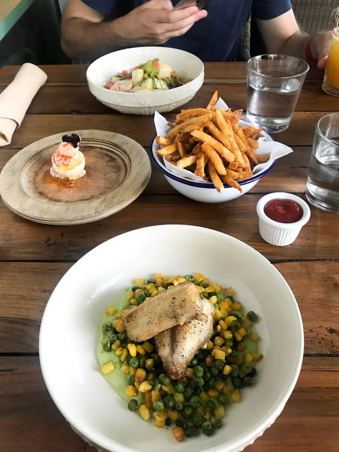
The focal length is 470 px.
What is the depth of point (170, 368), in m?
0.451
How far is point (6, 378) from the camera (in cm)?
46.2
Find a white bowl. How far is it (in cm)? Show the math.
Pixel: (208, 187)
Edge pixels: (166, 180), (271, 169)
Span in the image = sqrt((271 - 166)^2 + (180 - 169)^2) = 106 px
Real span: about 13.1 cm
Depth = focal length * real span / span in the image = 470 * 13.1 / 106 = 58.1 cm
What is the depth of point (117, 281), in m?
0.526
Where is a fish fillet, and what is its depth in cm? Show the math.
Pixel: (164, 312)
Edge pixels: (126, 330), (199, 295)
Span in the image = sqrt((199 - 126)^2 + (330 - 295)^2) = 81 px
Real span: about 7.7 cm
Depth = focal length * real span / span in the image = 470 * 7.7 / 81 = 44.7 cm
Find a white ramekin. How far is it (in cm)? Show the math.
Pixel: (280, 228)
Edge pixels: (271, 244), (291, 194)
Span in the image = sqrt((291 - 271)^2 + (244 - 194)^2) = 54 px
Real span: about 6.4 cm
Depth = focal length * real span / span in the image = 470 * 6.4 / 54 = 55.7 cm
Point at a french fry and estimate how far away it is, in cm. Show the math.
Pixel: (214, 144)
Edge pixels: (193, 130), (234, 158)
Span in the image = sqrt((234 - 193)^2 + (158 - 130)^2) = 50 px
Real span: about 5.8 cm
Depth = focal length * real span / span in the image = 470 * 5.8 / 50 = 54.5 cm
